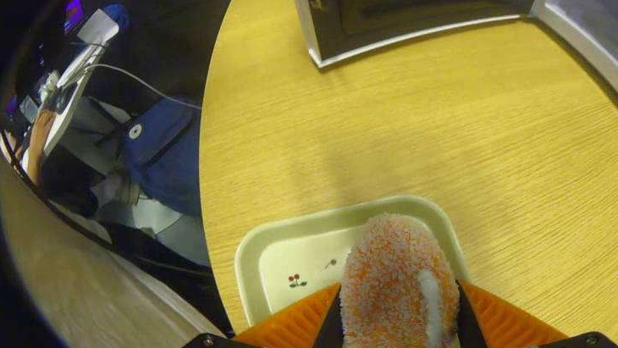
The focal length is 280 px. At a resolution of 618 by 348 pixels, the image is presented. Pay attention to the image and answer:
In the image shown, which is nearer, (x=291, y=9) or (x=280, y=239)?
(x=280, y=239)

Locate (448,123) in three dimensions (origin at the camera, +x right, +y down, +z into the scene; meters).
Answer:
(0.111, -0.048, 0.195)

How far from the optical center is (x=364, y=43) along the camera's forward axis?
23.0cm

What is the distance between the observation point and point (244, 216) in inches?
7.92

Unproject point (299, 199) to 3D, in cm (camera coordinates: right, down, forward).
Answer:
(-0.7, 2.1, 19.6)

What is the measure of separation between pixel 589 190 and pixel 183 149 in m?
0.781

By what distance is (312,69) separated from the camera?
0.256m

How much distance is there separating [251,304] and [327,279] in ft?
0.182

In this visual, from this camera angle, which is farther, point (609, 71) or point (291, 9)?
point (291, 9)

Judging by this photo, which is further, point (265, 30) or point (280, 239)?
point (265, 30)

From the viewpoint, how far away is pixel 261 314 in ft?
0.519

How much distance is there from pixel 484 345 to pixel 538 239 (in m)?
0.128

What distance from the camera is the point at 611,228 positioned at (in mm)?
115

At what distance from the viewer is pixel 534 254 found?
134 millimetres

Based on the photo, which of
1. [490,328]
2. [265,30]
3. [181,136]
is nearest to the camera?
[490,328]

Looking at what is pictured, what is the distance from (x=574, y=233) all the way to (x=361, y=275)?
0.176 meters

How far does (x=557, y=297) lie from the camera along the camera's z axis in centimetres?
11.3

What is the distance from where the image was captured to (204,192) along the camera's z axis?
220 millimetres

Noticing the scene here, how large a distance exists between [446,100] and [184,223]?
115.7 centimetres

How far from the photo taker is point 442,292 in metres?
0.098

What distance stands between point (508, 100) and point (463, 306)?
21.1 centimetres

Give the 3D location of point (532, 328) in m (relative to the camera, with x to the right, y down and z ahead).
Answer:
(0.080, 0.072, 0.062)

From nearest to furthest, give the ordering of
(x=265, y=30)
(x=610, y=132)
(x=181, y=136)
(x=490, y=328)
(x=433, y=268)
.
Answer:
(x=490, y=328)
(x=433, y=268)
(x=610, y=132)
(x=265, y=30)
(x=181, y=136)
